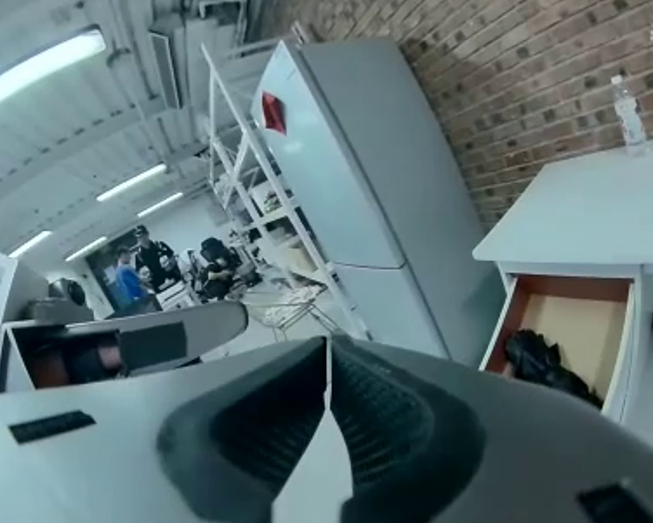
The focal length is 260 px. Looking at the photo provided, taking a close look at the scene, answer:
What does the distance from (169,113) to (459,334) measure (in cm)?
384.2

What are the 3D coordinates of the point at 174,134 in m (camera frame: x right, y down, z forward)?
(-2.374, -1.860, 3.407)

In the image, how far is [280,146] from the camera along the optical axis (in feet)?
3.361

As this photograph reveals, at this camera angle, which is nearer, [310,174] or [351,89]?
[351,89]

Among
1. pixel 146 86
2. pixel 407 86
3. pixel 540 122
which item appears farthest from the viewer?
pixel 146 86

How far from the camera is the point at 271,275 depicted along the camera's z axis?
3.047 metres

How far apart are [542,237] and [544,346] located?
25.6 cm

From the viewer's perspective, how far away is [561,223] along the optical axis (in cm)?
46.1

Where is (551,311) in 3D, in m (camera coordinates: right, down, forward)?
(0.561, 0.152, 0.553)

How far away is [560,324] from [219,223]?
15.025 feet

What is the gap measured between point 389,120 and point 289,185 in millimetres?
548

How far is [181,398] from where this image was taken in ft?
0.212

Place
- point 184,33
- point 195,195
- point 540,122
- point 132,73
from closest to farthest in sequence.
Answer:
1. point 540,122
2. point 184,33
3. point 132,73
4. point 195,195

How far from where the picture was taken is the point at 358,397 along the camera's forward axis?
0.311ft

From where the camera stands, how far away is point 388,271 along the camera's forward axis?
92.7cm

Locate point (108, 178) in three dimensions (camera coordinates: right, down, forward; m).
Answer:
(-3.555, -1.189, 3.412)

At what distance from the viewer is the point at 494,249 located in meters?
0.545

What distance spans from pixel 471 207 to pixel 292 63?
924mm

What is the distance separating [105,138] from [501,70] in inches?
138.77

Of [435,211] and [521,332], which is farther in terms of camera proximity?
[435,211]

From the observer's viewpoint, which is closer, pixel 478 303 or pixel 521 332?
pixel 521 332

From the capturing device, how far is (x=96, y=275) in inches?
154.37

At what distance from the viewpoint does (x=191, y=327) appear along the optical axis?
14.0 centimetres
